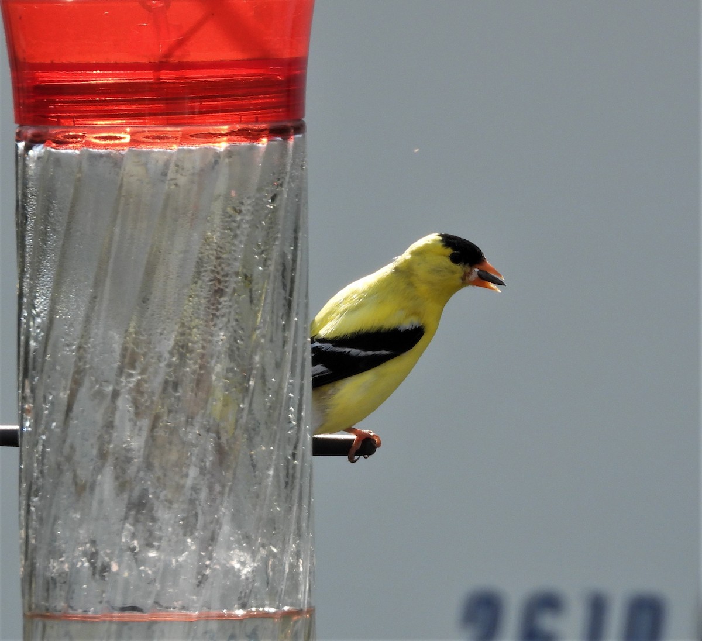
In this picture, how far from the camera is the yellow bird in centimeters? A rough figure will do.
~50cm.
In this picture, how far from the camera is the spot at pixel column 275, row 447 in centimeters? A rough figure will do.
~31cm.
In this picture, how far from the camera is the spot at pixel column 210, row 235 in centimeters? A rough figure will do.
~30cm.
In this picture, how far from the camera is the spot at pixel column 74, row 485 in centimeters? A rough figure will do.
~30cm.
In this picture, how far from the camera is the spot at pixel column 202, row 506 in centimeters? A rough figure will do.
~30cm.
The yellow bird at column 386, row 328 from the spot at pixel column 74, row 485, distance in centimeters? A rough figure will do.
~21cm.
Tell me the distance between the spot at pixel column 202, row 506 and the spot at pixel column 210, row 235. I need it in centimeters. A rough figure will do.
~5cm.
